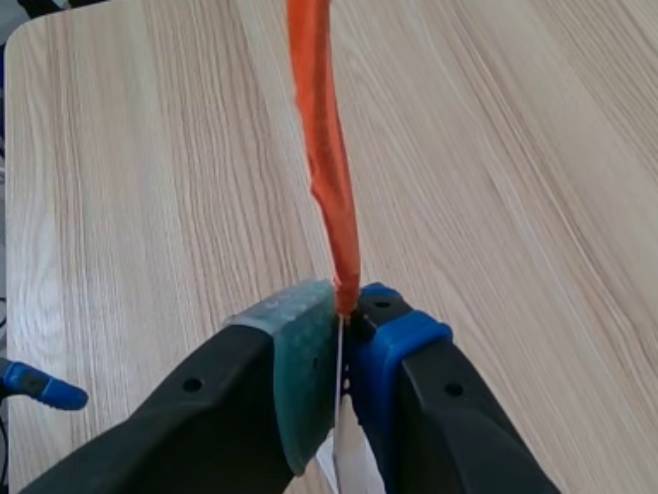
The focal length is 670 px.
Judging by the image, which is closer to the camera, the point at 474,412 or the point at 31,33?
the point at 474,412

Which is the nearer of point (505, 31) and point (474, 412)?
point (474, 412)

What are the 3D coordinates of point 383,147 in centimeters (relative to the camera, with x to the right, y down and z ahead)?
(4.3, -7.5, 51.4)

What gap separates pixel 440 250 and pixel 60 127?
12.99 inches

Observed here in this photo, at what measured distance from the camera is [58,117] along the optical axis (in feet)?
1.91

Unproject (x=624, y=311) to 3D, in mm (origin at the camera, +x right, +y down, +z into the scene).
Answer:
(189, 41, 407)

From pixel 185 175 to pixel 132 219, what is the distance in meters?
0.05

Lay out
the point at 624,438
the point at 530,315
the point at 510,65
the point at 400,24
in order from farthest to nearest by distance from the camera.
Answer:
the point at 400,24, the point at 510,65, the point at 530,315, the point at 624,438

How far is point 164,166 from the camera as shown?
0.53m

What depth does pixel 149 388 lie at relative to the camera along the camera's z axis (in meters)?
0.42

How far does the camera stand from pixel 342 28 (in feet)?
1.97

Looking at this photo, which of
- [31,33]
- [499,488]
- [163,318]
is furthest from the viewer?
[31,33]

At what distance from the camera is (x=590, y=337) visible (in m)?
0.40

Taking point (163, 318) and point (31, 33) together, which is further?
point (31, 33)

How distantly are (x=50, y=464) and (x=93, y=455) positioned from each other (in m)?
0.37

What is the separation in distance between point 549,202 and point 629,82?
14.4cm

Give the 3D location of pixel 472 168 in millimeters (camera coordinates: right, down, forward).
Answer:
(107, -58, 493)

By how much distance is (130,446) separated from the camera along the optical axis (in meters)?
0.08

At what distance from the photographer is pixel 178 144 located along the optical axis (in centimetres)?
54.5

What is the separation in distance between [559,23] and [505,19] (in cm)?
4.7

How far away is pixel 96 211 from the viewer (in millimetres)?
517

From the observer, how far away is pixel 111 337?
1.481 ft

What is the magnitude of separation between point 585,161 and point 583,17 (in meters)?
0.17
